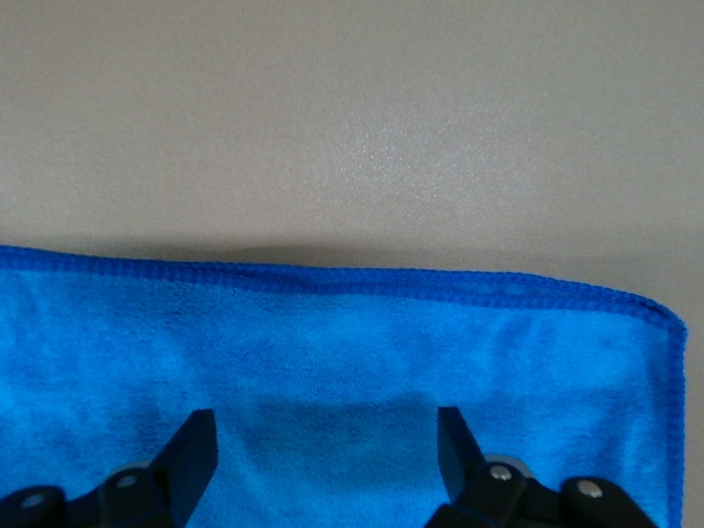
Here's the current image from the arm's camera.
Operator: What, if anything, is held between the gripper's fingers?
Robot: The gripper's fingers are open and nothing is held between them.
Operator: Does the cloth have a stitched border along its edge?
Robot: Yes, it does.
Operator: does the towel at (331, 342) sit further than 3in away from the lens
Robot: Yes
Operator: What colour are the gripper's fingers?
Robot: Black
